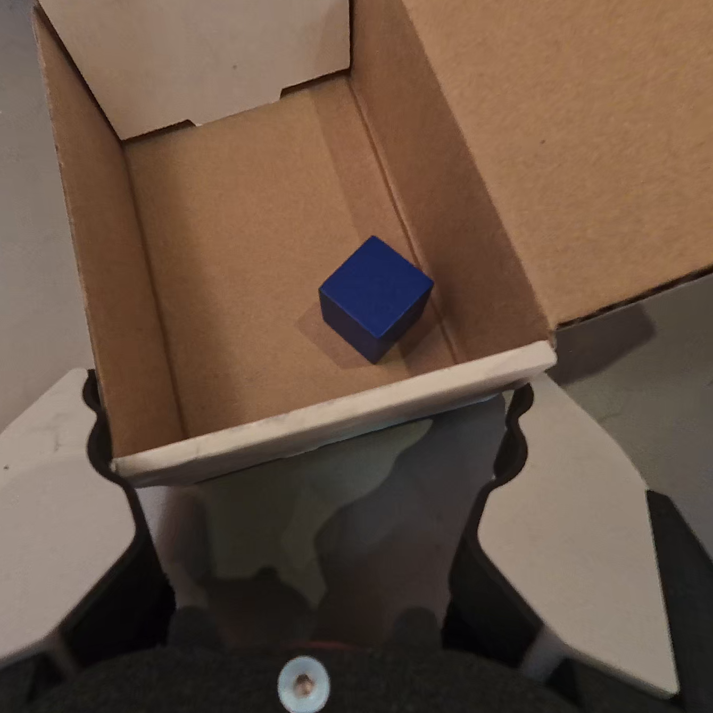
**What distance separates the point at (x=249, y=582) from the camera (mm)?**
Its depth is about 129 mm.

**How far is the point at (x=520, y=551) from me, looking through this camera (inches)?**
It's about 2.7 in away.

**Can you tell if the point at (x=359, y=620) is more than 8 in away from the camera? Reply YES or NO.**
NO.

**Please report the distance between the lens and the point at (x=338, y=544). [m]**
0.135 m.

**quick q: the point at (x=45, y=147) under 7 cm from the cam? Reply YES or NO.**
NO.

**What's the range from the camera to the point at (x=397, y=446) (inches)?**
Around 5.7 in.

